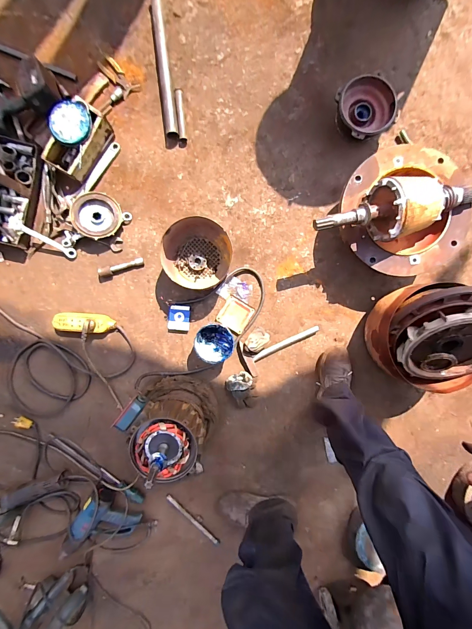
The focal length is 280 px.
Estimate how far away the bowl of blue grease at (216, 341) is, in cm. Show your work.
Opposite edges: (213, 323), (213, 365)
Real size ≈ 13.5 cm
Apparent size = 365 - 323 = 42 px
Depth = focal length · real size / apparent size = 280 · 13.5 / 42 = 90.0 cm
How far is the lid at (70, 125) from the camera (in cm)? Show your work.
Opposite edges: (70, 99), (70, 146)
Real size ≈ 13.4 cm
Apparent size = 146 - 99 = 47 px
Depth = focal length · real size / apparent size = 280 · 13.4 / 47 = 79.8 cm
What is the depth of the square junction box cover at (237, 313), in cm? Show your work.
Opposite edges: (243, 302), (227, 328)
Real size ≈ 10.6 cm
Apparent size = √((243 - 227)² + (328 - 302)²) = 31 px
Depth = focal length · real size / apparent size = 280 · 10.6 / 31 = 95.7 cm
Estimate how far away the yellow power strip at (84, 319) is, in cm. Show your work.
Opposite edges: (51, 321), (117, 325)
Real size ≈ 21.2 cm
Apparent size = √((117 - 51)² + (325 - 321)²) = 66 px
Depth = focal length · real size / apparent size = 280 · 21.2 / 66 = 89.9 cm
